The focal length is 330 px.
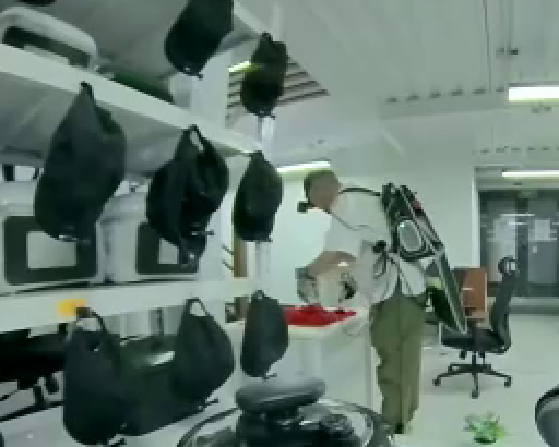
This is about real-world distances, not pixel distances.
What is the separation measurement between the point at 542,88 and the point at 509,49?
0.476 meters

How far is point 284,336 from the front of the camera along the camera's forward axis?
3.213ft

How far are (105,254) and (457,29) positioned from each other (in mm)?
2708

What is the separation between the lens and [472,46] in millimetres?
2351

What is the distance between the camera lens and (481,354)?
2.340 m

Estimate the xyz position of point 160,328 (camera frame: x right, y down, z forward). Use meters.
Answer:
(-0.519, 0.424, 1.406)

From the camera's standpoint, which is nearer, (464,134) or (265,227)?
(265,227)

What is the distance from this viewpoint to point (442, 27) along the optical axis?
2224 millimetres

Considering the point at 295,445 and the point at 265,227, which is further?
the point at 265,227

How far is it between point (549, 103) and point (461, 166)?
1.955 m

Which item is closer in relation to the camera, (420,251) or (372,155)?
(420,251)

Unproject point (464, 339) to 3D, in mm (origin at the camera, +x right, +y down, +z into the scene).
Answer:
(1476, 940, 2289)

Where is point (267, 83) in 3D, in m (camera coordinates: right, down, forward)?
(-0.050, -0.430, 1.041)

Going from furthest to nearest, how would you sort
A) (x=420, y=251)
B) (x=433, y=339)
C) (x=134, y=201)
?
(x=433, y=339) → (x=420, y=251) → (x=134, y=201)

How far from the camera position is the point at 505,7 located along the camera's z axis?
1.821m

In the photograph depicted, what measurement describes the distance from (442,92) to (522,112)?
95.7 centimetres

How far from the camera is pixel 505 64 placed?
2431mm

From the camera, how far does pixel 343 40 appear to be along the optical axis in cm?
262.4

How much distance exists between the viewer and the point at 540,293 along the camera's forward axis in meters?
3.603

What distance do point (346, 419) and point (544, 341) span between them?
4329mm

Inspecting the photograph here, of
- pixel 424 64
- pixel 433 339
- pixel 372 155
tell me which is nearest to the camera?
pixel 424 64

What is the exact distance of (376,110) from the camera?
3697 millimetres

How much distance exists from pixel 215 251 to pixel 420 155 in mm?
4068
